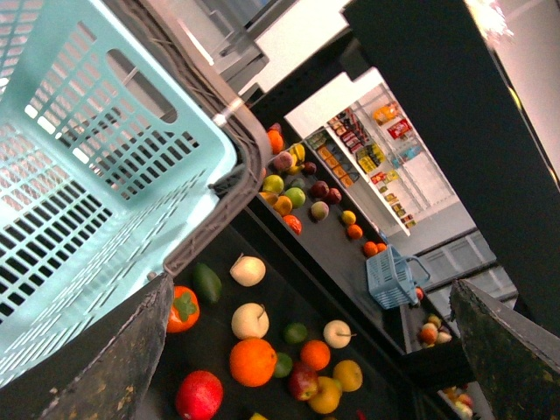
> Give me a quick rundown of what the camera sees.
The view is tilted and looks like a shop or a mock-up of one, with loose fruit and vegetables on dark surfaces. A pale teal plastic basket fills the left side, and a smaller blue one sits further back. Shelves of colorful packaged goods are in the background, and dark gripper fingers show at the bottom corners.
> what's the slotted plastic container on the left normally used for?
It's normally used for holding or carrying items such as shopping.
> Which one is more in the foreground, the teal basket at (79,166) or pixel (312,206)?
Pretty sure it's the teal basket at (79,166).
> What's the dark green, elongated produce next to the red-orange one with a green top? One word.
Avocado
